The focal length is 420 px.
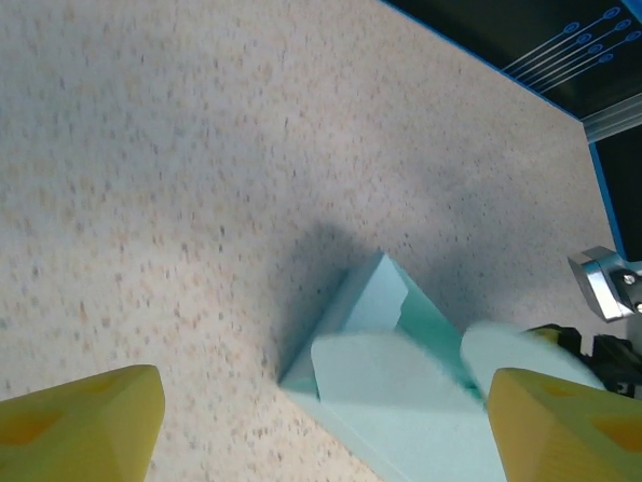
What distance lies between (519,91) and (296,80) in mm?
408

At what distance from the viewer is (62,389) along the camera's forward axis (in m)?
0.077

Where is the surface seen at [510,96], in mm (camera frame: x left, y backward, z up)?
(-259, -567, 197)

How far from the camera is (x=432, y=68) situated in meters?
0.458

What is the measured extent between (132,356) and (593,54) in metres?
0.682

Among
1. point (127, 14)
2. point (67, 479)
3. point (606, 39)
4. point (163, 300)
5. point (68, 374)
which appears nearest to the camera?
point (67, 479)

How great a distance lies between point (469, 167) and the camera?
45.6cm

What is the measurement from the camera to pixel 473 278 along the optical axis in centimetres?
40.8

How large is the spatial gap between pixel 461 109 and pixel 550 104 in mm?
277

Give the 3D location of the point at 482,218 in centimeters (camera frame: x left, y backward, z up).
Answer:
(-17.2, -44.7, 2.4)

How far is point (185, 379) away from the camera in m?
0.224

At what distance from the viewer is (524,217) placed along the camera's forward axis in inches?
19.86

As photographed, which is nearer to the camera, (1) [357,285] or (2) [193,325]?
(2) [193,325]

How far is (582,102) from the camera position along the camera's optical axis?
0.700 m

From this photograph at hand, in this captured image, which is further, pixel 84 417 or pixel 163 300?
pixel 163 300

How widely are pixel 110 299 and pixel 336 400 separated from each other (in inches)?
4.95

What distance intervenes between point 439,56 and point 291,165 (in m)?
0.280

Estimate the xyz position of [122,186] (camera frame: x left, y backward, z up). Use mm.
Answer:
(109, -229, 30)

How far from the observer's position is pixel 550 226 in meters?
0.544

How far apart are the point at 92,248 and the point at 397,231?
23.3 cm

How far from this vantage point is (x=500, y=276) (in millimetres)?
439

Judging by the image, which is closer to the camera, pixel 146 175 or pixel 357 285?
pixel 146 175

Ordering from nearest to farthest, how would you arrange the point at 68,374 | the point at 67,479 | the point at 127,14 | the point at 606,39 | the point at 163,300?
the point at 67,479 → the point at 68,374 → the point at 163,300 → the point at 127,14 → the point at 606,39
